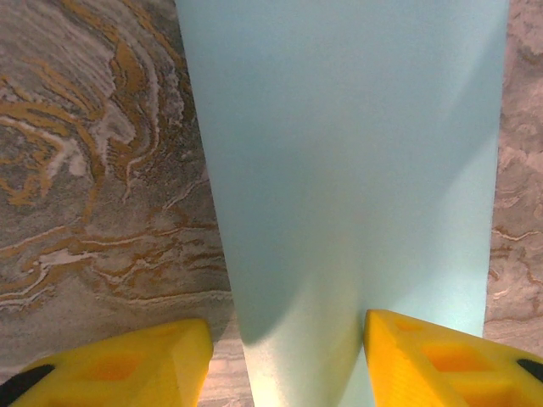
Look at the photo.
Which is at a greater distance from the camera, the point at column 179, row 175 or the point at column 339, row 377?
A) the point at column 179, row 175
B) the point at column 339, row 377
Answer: B) the point at column 339, row 377
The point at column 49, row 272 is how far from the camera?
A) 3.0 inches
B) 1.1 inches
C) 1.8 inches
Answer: A) 3.0 inches
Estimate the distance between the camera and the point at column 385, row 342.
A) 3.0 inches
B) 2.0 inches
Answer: A) 3.0 inches
